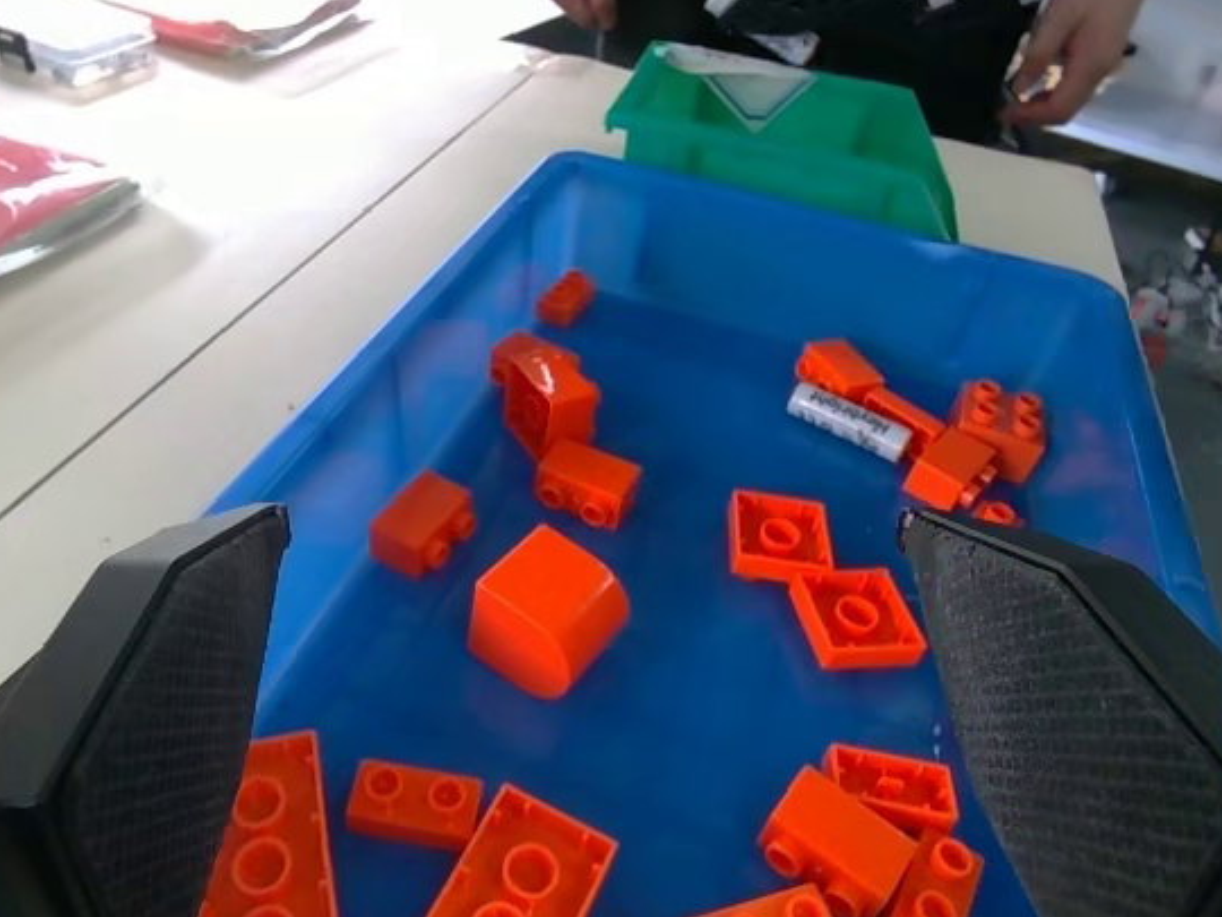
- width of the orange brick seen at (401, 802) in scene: 1.6 centimetres
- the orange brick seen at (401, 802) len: 3.0 centimetres
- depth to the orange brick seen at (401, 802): 20.8 centimetres
